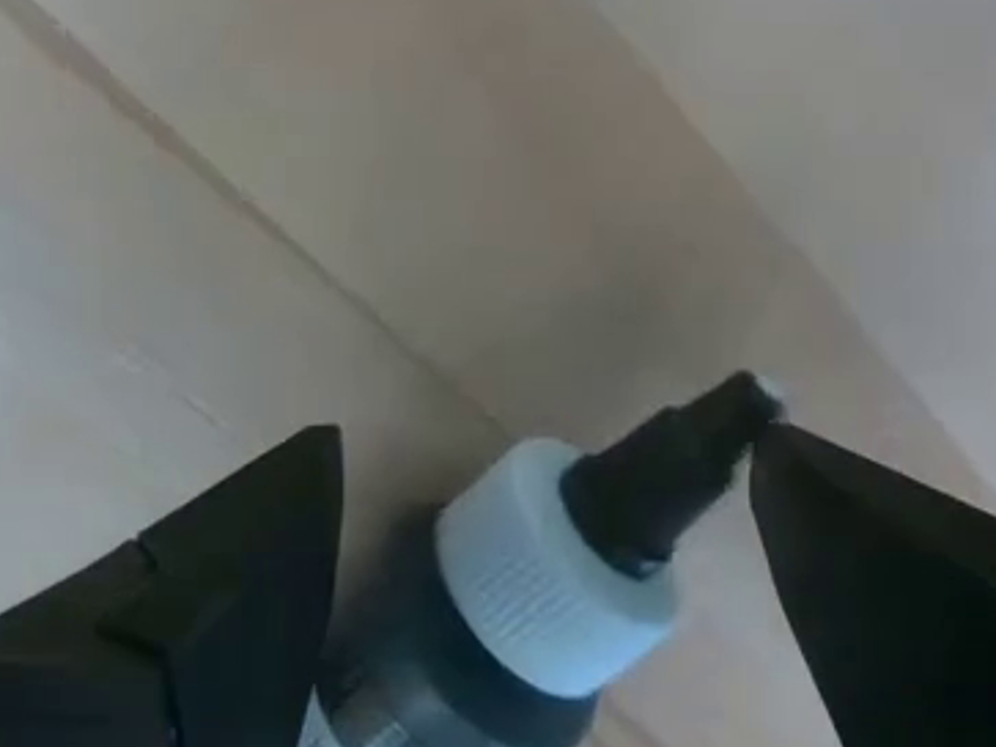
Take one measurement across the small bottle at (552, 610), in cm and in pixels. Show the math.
Physical size ≈ 2.8 cm
Opposite edges: (436, 513), (625, 672)
Size in the image = √((625 - 436)² + (672 - 513)²) = 247 px
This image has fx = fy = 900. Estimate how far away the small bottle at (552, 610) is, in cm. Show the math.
Distance from the camera = focal length × physical size / size in the image = 900 × 2.8 / 247 = 10.2 cm
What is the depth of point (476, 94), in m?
0.10
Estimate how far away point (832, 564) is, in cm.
8.7
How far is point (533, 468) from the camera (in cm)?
10.2
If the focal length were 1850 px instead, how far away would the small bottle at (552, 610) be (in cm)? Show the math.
Distance from the camera = focal length × physical size / size in the image = 1850 × 2.8 / 247 = 21.0 cm
